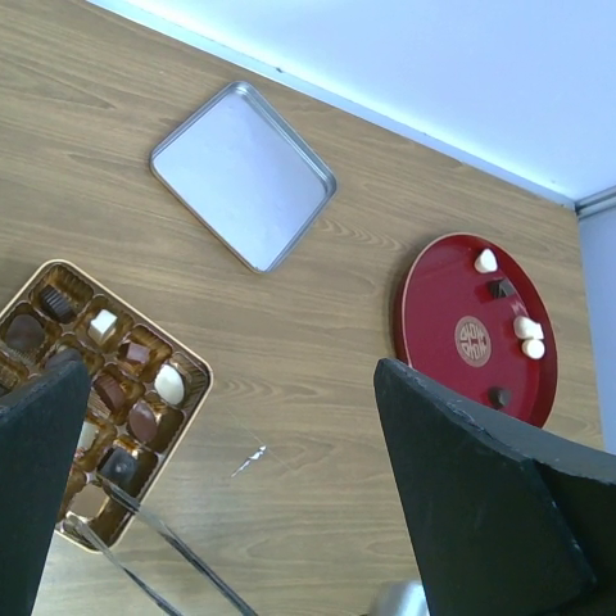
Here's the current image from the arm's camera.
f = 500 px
Q: If you covered the half of the photo that doesn't show the part of the tan box seen at <132, 420>, which half would stay visible, right or left?
A: left
Q: If this photo were rotated a quarter turn clockwise, which part would the white sweet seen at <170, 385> end up in, bottom or top?
A: top
